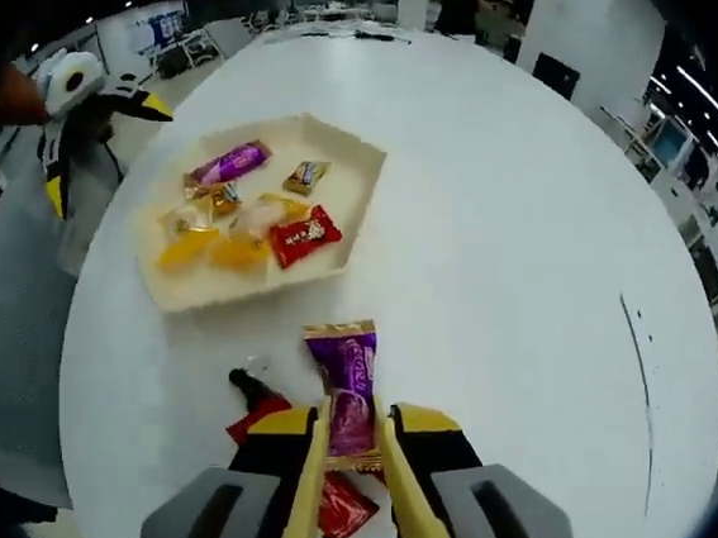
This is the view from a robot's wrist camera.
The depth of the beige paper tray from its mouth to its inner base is 1 inch.
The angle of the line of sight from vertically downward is 32°.
